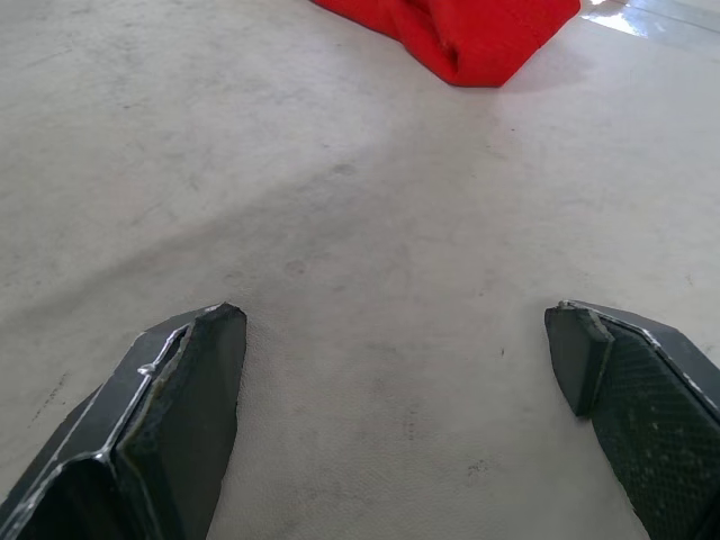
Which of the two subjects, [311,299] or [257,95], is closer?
[311,299]

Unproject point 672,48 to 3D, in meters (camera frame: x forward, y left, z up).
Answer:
(0.218, -0.159, 0.112)

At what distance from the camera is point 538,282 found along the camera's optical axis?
4.55 inches

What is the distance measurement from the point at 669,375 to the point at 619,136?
0.129 meters

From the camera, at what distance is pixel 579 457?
89 mm

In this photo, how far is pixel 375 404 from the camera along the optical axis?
0.093 metres

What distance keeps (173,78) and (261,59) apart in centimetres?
3.5

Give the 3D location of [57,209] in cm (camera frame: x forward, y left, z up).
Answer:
(12.0, 8.3, 1.6)

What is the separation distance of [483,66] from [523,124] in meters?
0.028

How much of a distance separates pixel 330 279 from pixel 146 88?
0.108 metres

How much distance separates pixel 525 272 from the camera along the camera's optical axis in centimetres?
11.7

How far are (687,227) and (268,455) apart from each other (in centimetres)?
13.7

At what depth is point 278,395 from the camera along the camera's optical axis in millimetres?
93

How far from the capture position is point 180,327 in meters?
0.076

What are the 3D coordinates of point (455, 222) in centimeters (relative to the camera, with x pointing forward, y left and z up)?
(12.7, -2.8, 1.4)

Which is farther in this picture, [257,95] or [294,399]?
[257,95]

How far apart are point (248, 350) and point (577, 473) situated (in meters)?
0.074

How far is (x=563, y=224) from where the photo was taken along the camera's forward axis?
13.0 centimetres

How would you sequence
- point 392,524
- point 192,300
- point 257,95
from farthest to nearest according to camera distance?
point 257,95, point 192,300, point 392,524

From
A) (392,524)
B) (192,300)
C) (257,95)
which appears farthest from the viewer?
(257,95)

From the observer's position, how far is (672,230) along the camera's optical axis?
0.132 metres

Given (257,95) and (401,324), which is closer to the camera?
(401,324)

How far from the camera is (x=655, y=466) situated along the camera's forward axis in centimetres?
6.8
